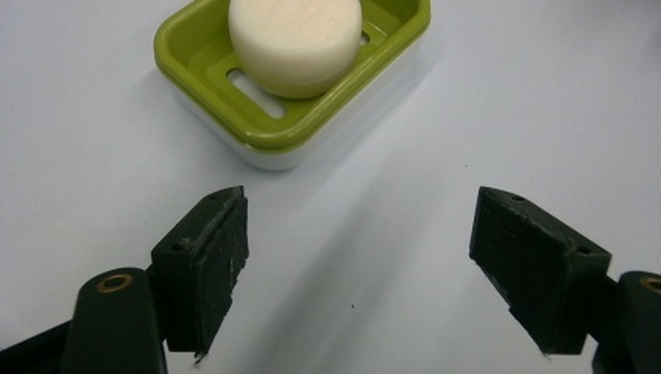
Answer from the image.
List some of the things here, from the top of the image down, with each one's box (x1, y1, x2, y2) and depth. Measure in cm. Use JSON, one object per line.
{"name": "white soap bar", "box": [228, 0, 362, 98], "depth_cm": 15.0}
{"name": "green soap dish", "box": [154, 0, 430, 170], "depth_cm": 17.6}

